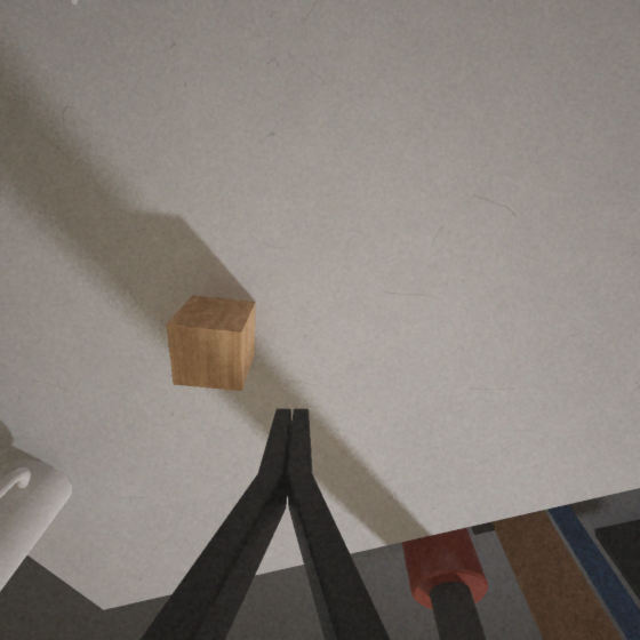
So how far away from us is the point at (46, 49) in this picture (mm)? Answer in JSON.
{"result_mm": 190}
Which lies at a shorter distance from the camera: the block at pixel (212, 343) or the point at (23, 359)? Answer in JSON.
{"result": "block at pixel (212, 343)"}
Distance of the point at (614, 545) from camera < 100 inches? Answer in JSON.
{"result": true}
